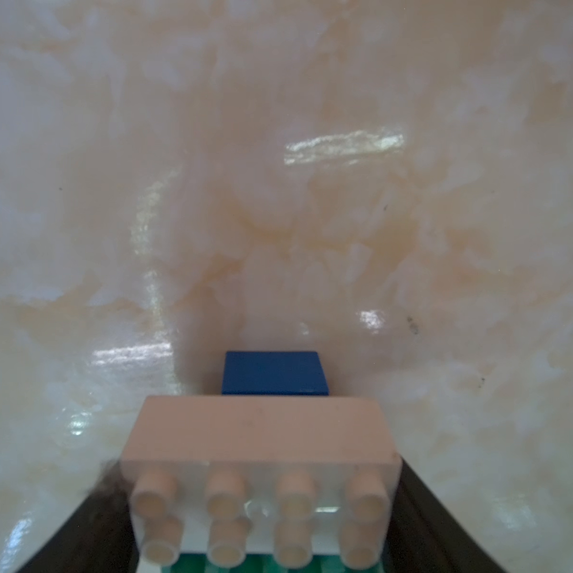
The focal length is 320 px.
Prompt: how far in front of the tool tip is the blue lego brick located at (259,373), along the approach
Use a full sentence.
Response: Ignoring sideways offset, the blue lego brick located at (259,373) is ahead of the fingertips along the tool axis by 16 mm.

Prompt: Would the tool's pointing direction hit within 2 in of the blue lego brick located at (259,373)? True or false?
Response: true

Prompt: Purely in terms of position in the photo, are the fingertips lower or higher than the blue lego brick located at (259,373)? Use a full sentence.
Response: The fingertips are lower in the photo.

